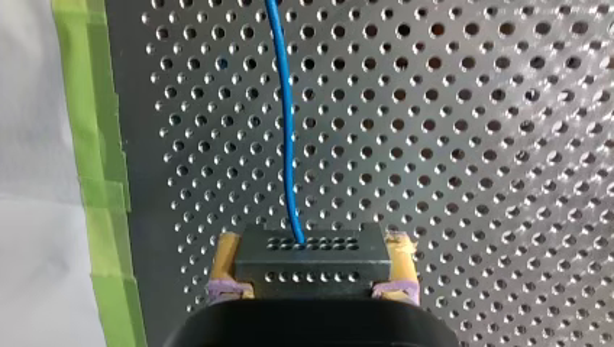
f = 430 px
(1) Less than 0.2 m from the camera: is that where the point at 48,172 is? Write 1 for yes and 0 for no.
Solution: 0
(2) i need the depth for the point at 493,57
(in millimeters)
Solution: Estimated at 266 mm.
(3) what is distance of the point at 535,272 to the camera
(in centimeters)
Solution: It's 31.5 cm away.
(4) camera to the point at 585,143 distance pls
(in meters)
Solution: The camera is 0.276 m from the point at 585,143.
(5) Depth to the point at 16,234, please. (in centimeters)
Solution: I'd say 38.0 cm.
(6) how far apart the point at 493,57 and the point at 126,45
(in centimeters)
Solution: Roughly 24.0 cm in a straight line.
